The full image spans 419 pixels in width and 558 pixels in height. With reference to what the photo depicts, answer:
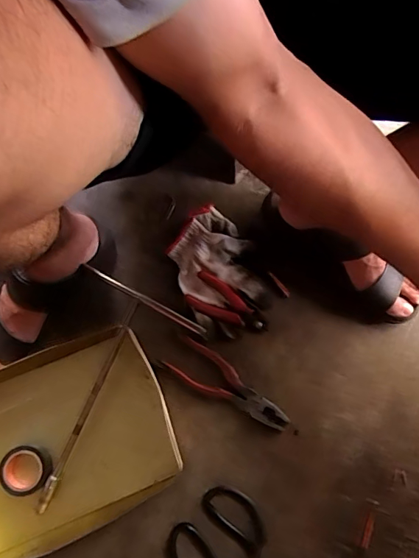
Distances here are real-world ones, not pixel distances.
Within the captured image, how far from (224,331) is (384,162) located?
31.1 cm

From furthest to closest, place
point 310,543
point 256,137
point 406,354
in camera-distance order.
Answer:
point 406,354 > point 310,543 > point 256,137

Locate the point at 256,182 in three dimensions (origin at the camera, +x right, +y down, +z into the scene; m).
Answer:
(0.073, -0.145, 0.636)

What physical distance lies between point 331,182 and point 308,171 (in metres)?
0.020

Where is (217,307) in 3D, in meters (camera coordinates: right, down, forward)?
(0.013, 0.042, 0.579)

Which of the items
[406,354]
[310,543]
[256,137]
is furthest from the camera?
[406,354]

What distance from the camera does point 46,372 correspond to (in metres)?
0.560

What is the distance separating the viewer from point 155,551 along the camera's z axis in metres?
0.511

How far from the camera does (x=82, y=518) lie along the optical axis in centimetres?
50.7

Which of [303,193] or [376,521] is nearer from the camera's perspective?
[303,193]

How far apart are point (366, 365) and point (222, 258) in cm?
25.0

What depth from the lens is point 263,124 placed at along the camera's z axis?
30.4cm

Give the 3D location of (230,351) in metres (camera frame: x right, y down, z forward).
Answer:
(0.030, 0.103, 0.569)

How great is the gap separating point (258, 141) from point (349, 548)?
51.1 centimetres

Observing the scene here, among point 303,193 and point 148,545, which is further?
point 148,545

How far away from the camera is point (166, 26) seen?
8.77 inches

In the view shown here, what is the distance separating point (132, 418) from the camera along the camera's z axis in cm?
54.7

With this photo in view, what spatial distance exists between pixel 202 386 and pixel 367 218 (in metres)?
0.321

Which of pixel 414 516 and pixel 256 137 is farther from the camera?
pixel 414 516

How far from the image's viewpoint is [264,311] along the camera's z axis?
576 mm

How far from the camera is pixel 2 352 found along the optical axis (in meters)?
0.537

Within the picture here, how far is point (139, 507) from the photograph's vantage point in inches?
20.30

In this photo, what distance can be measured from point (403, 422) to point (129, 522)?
0.387 metres
